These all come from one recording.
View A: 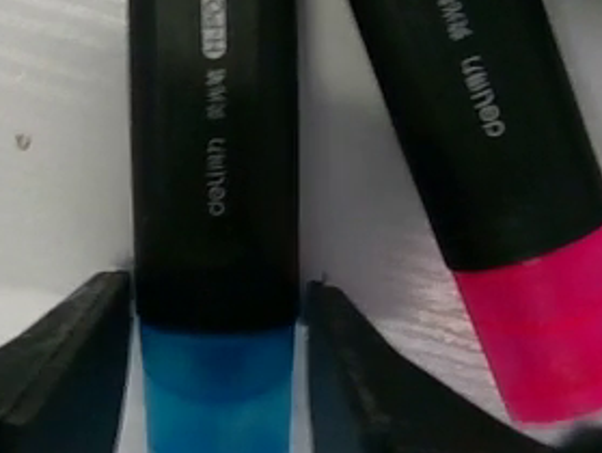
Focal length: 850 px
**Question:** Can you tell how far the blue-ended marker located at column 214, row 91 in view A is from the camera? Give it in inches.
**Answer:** 4.8 in

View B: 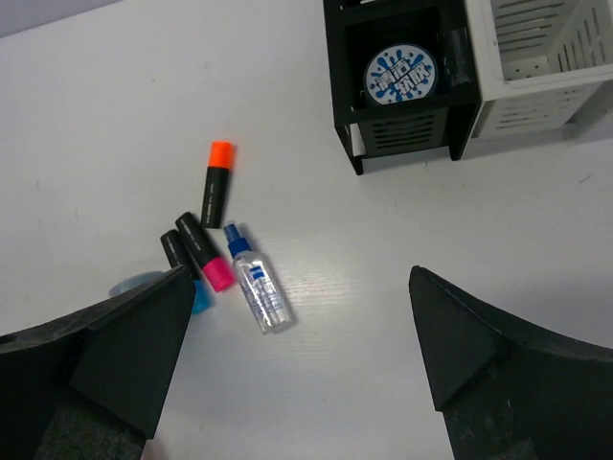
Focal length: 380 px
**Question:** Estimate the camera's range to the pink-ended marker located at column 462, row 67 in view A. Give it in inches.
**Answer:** 4.8 in

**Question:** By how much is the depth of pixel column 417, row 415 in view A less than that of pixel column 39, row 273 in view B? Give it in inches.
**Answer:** 16.4 in

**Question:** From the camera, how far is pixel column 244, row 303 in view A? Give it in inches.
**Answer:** 5.3 in

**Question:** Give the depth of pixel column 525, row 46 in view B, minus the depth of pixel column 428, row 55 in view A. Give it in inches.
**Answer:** 8.9 in

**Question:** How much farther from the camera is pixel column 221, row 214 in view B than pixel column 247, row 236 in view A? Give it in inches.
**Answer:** 12.5 in

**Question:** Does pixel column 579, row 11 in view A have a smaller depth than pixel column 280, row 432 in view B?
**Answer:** yes

